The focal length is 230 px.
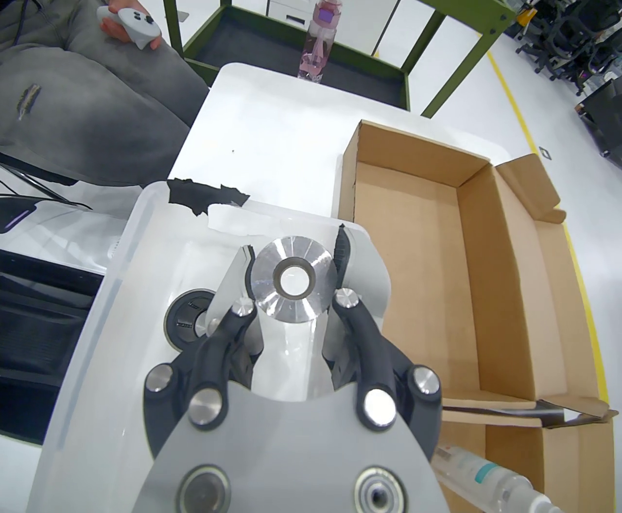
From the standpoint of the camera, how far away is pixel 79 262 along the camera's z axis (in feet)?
1.45

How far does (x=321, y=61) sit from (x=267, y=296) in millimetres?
787

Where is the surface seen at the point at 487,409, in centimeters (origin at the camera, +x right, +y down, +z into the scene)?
(17.5, 15.4, 20.4)

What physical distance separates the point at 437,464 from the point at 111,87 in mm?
677

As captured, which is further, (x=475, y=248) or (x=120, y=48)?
(x=120, y=48)

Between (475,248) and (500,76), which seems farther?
(500,76)

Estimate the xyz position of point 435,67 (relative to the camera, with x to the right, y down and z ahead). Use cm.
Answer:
(109.9, -150.2, 182.7)

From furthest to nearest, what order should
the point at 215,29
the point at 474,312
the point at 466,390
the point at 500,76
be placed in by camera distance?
the point at 500,76 > the point at 215,29 > the point at 474,312 > the point at 466,390

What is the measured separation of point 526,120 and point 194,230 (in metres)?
2.85

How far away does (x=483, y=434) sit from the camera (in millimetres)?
254

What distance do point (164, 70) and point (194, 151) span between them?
9.95 inches

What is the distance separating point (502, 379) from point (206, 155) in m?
0.47

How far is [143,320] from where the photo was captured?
0.24m

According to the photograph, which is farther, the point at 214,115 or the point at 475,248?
the point at 214,115

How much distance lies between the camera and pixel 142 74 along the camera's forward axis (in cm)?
40.9

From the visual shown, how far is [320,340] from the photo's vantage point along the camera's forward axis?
259 mm

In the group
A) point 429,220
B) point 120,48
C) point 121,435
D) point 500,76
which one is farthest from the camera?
point 500,76

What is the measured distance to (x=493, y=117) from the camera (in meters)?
1.72

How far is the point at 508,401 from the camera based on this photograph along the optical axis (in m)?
0.21

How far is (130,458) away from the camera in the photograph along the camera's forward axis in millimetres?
194

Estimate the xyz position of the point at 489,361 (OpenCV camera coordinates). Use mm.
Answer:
(229, 140, 271)

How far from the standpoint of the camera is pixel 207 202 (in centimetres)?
20.2

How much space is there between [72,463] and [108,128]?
17.48 inches
